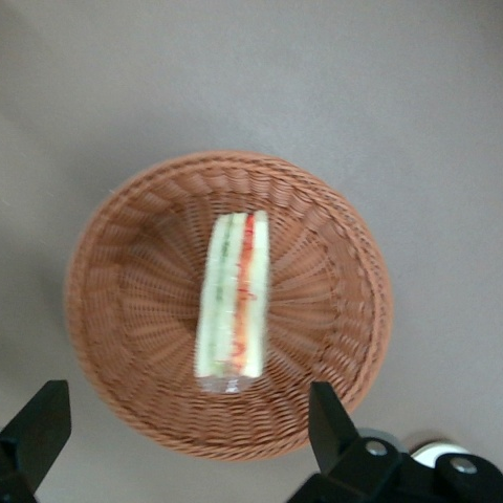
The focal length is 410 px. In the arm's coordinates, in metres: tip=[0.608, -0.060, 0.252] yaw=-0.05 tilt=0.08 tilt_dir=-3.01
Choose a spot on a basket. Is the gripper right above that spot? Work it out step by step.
Basket: pixel (126, 315)
Where the gripper would land: (222, 286)
Error right in the image ≈ -0.104 m
Error up in the image ≈ -0.051 m
Image right, in the arm's axes = (cos(yaw), sin(yaw)) = (cos(-0.05), sin(-0.05)) = (0.999, -0.050)
Image up, in the arm's axes = (-sin(yaw), cos(yaw)) = (0.050, 0.999)
Move = error right · image right + error up · image up = -0.104 · (0.999, -0.050) + (-0.051) · (0.050, 0.999) = (-0.106, -0.046) m
Target = tip + move = (0.608, -0.060) + (-0.106, -0.046) = (0.502, -0.106) m
Length of the move = √((-0.106)² + (-0.046)²) = 0.116 m
Lined up (within 0.02 m)? 0.116 ≥ 0.02, so no
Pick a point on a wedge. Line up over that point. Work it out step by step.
Wedge: pixel (235, 304)
Where the gripper would land: (222, 286)
Error right in the image ≈ 0.011 m
Error up in the image ≈ -0.011 m
Image right, in the arm's axes = (cos(yaw), sin(yaw)) = (cos(-0.05), sin(-0.05)) = (0.999, -0.050)
Image up, in the arm's axes = (-sin(yaw), cos(yaw)) = (0.050, 0.999)
Move = error right · image right + error up · image up = 0.011 · (0.999, -0.050) + (-0.011) · (0.050, 0.999) = (0.010, -0.012) m
Target = tip + move = (0.608, -0.060) + (0.010, -0.012) = (0.618, -0.072) m
Length of the move = √(0.010² + (-0.012)²) = 0.016 m
Lined up before the move (within 0.02 m)? 0.016 < 0.02, so yes
